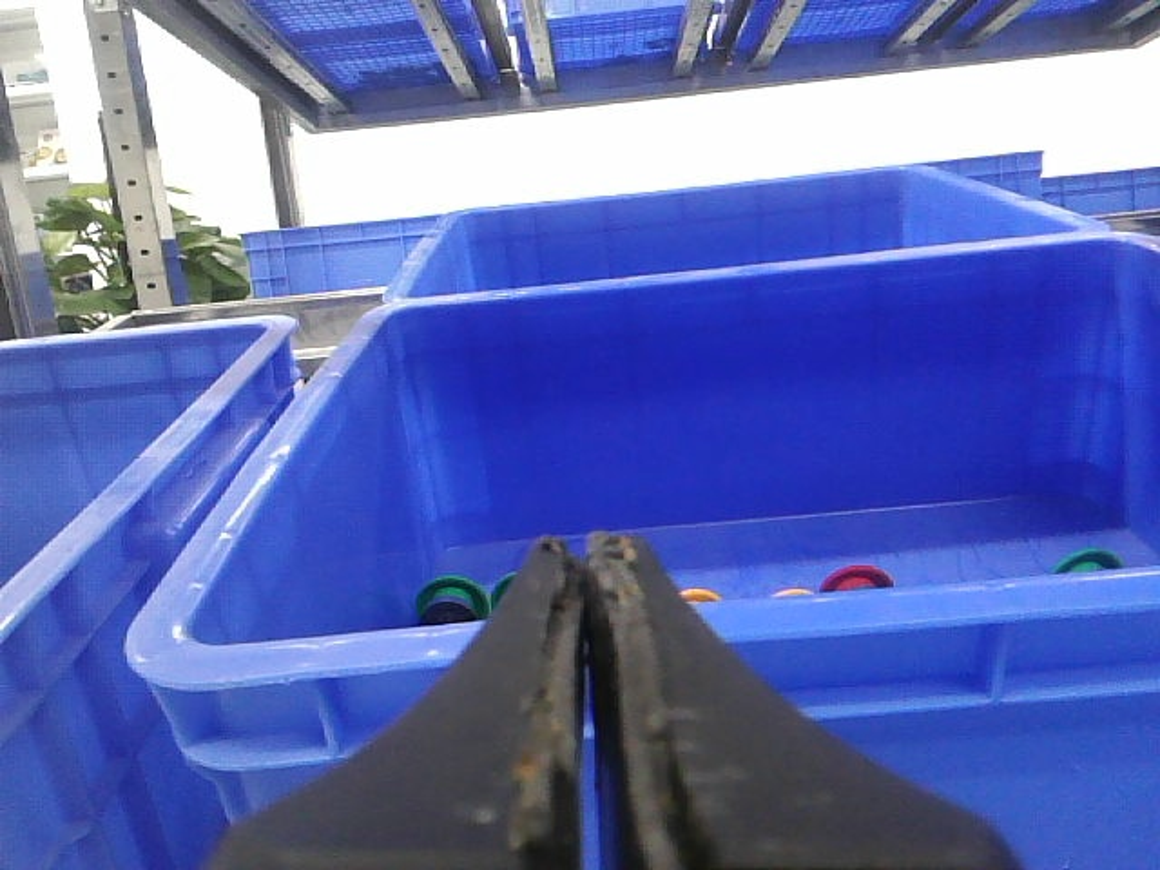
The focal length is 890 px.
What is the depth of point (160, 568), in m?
0.32
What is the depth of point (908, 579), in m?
0.48
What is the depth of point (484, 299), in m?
0.50
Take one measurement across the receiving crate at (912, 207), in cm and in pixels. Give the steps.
Physical size ≈ 43.3 cm
Edges: (410, 258), (1020, 196)
Size in the image = √((1020 − 410)² + (258 − 196)²) = 613 px
